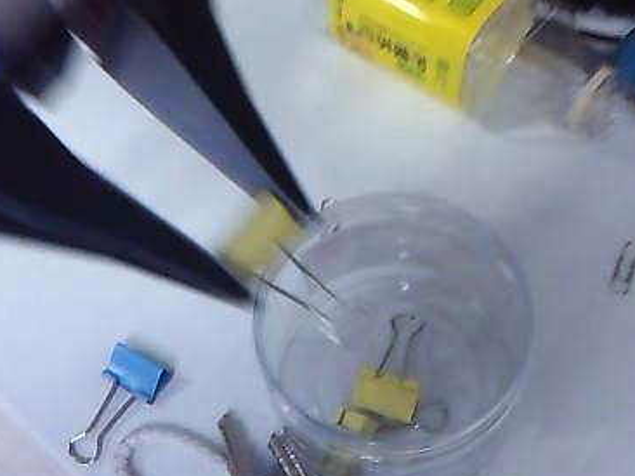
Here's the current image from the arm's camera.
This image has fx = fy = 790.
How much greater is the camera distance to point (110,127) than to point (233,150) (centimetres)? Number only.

20.3

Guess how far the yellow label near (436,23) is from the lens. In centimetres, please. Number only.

36.1

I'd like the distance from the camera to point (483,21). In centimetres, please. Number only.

35.4

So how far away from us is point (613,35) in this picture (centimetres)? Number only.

40.9

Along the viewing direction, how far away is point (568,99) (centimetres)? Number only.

35.4

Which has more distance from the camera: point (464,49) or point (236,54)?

point (236,54)

